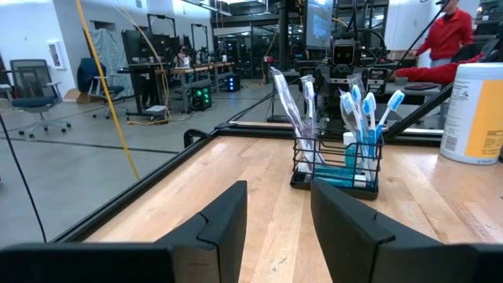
(1) Is the toothbrush at (x=397, y=97) beyond where the jaws end up after a 130 mm advance along their pointing direction? True or false?
Solution: true
(2) If the gripper were to line up with the toothbrush at (x=397, y=97), would it shift left or right?
Solution: right
